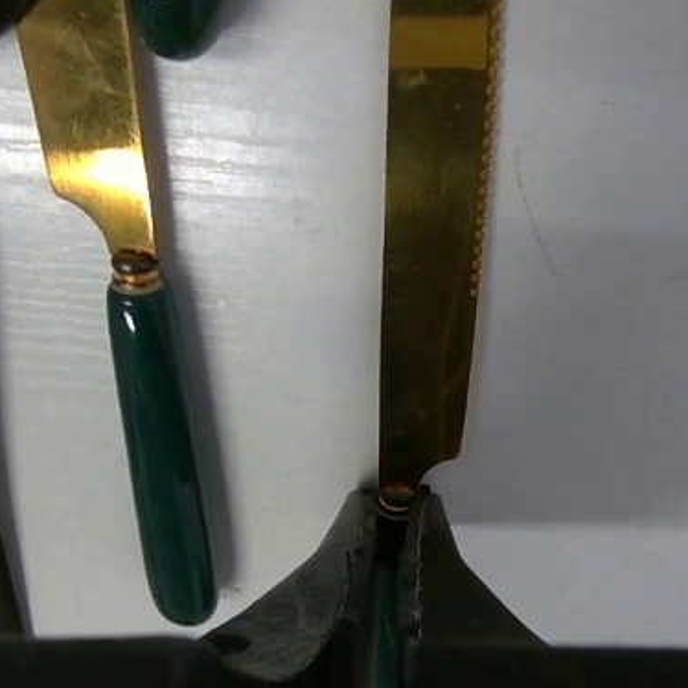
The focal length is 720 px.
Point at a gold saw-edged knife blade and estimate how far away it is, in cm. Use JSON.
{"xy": [447, 22], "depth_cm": 9.7}
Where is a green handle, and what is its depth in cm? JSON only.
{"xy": [144, 332], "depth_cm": 11.9}
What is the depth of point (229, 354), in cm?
12.9
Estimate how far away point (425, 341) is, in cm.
12.6
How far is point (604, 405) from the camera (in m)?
0.136
